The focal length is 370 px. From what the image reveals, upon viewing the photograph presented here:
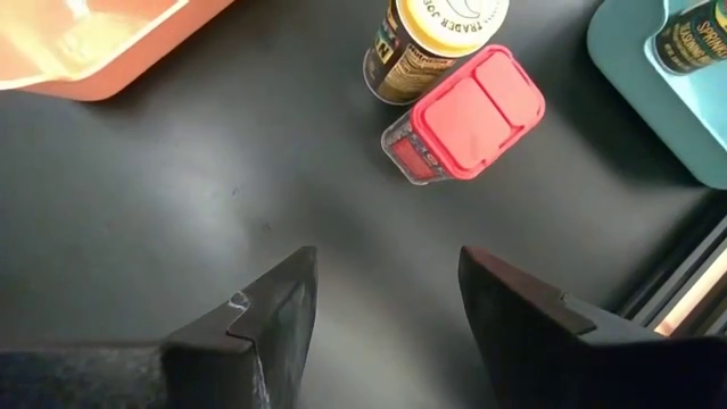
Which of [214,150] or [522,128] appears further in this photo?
[214,150]

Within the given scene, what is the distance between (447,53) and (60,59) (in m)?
0.234

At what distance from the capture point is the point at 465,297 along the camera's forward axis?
101 mm

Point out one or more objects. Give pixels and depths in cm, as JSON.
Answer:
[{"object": "yellow-lidded jar", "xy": [427, 46], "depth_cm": 16.5}, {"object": "red cube box", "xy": [467, 114], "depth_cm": 18.3}]

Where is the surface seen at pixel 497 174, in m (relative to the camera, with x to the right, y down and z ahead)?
(0.100, -0.022, 0.274)

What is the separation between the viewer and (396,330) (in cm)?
26.3

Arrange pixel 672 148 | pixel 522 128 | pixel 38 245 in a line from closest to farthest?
pixel 522 128 → pixel 38 245 → pixel 672 148

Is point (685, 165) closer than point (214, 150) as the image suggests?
No

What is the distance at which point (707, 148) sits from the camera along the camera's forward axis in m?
0.258

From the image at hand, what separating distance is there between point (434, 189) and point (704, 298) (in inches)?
9.36

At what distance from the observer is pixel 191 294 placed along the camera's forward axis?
0.793 feet

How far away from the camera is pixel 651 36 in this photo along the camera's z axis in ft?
0.740

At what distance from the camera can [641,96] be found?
26.5cm

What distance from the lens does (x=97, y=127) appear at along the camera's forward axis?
232 millimetres

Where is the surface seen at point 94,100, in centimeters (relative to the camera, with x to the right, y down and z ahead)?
(-16.1, -6.2, 21.9)

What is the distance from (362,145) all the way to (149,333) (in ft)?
0.612

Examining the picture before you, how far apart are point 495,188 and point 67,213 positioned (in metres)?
0.287

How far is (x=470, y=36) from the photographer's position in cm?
15.8
